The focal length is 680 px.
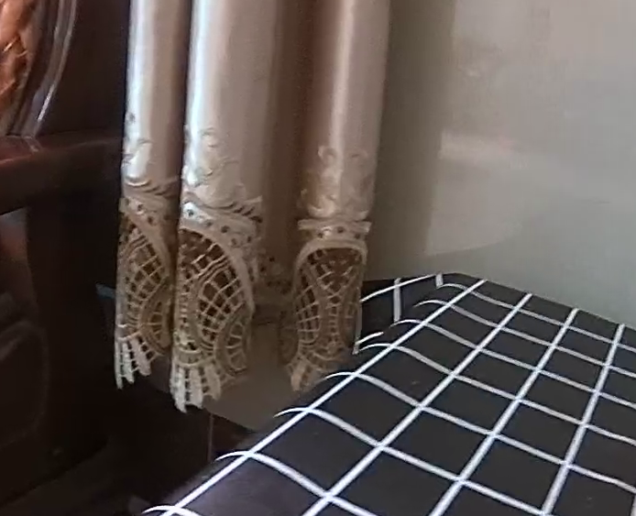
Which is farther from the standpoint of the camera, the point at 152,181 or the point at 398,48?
the point at 398,48

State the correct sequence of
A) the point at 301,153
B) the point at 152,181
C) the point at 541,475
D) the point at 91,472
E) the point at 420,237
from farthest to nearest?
the point at 91,472 → the point at 420,237 → the point at 301,153 → the point at 152,181 → the point at 541,475

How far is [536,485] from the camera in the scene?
28.0cm

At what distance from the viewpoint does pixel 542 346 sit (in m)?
0.43

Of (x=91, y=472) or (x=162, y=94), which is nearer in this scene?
(x=162, y=94)

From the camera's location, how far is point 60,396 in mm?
630

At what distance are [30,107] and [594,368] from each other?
0.53 metres

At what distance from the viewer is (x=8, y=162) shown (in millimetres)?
501

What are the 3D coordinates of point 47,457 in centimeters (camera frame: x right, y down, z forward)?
(-27.2, 19.8, 62.8)

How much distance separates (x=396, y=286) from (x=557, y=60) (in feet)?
0.79

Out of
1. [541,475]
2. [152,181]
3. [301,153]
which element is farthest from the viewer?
[301,153]

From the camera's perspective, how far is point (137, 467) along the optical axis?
0.72 metres

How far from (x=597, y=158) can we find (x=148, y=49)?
0.37m

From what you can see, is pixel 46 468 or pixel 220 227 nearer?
pixel 220 227

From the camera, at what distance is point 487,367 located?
0.39 m

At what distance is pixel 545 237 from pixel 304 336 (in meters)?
0.23

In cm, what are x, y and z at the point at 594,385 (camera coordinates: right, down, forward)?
(17.0, 7.2, 38.8)

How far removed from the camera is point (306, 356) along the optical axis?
600 millimetres

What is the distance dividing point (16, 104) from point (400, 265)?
395mm

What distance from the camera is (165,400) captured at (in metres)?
0.58

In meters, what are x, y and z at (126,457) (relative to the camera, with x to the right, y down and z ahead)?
(-0.212, 0.221, 0.715)

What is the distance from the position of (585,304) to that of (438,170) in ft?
0.57

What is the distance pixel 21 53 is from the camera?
0.59 m
